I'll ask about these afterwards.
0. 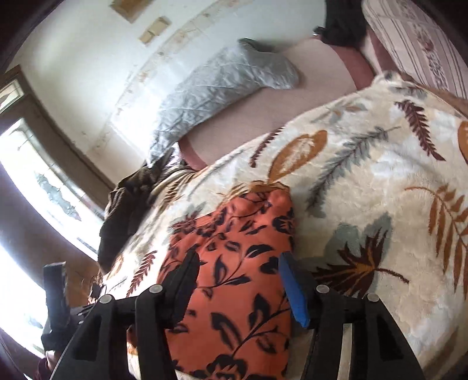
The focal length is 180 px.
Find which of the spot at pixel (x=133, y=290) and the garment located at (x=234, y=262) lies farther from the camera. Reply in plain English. The spot at pixel (x=133, y=290) is further.
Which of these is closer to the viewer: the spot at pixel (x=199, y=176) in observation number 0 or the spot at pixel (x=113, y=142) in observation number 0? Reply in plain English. The closer one is the spot at pixel (x=199, y=176) in observation number 0.
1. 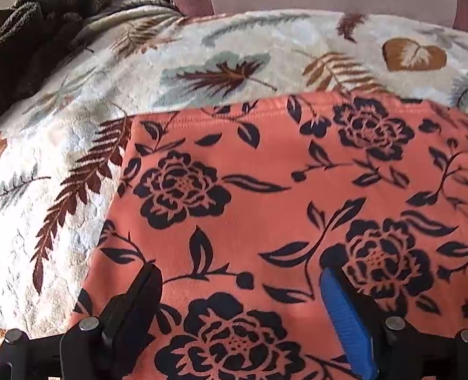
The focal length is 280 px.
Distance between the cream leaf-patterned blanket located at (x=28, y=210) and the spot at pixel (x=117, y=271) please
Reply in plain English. Roughly 161 millimeters.
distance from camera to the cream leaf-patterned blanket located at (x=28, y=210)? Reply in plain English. About 232 millimeters.
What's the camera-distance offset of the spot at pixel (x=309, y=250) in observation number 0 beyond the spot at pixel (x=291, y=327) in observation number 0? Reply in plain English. By about 58 millimeters.
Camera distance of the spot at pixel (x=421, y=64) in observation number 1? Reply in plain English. 334 millimeters.
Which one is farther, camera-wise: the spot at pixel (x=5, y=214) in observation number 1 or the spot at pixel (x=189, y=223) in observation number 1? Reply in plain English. It's the spot at pixel (x=5, y=214) in observation number 1.
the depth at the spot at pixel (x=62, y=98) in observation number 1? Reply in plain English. 358 millimeters.
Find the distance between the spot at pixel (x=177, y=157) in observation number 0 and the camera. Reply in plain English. It's about 779 millimeters away.
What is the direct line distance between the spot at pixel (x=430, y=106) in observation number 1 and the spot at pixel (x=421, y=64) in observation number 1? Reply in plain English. They're about 183 millimeters apart.
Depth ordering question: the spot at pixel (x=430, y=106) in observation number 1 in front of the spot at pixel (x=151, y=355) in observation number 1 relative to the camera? nope
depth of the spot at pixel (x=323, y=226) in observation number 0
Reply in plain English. About 216 millimeters from the camera.
